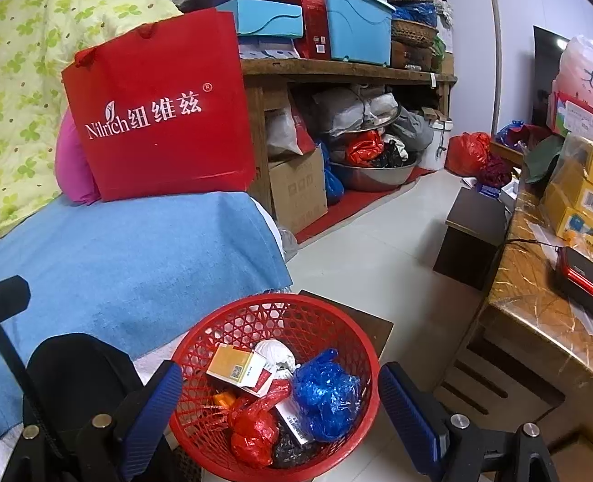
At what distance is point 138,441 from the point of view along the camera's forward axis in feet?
0.183

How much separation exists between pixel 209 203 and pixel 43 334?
331 millimetres

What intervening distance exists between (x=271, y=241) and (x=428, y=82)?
151.3 cm

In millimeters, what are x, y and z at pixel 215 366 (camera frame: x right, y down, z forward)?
(-103, 157, 319)

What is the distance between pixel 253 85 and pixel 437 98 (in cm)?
162.7

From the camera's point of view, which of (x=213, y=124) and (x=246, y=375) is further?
(x=213, y=124)

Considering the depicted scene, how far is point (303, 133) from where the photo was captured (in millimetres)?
941

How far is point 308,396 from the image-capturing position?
0.264 metres

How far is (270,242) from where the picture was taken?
1.484 feet

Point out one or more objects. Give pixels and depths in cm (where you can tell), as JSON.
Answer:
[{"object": "red radio", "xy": [592, 287]}, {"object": "wooden table", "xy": [537, 292]}, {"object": "red plastic bag", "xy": [253, 433], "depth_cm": 26.1}, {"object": "yellow box", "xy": [235, 363], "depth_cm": 29.9}, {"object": "blue plastic bag", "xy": [326, 397], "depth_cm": 25.4}, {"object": "red mesh basket", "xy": [228, 324]}]

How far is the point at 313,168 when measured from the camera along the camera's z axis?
106.4 centimetres

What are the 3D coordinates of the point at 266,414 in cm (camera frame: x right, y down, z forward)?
(-3.2, 20.0, 27.7)

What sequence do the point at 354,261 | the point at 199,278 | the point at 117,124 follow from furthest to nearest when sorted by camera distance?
the point at 354,261 > the point at 117,124 > the point at 199,278

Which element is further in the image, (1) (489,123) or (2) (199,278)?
(1) (489,123)

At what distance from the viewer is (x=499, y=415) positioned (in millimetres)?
259

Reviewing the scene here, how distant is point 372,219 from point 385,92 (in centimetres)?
63.1

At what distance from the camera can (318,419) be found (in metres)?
0.247

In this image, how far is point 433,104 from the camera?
169.0cm
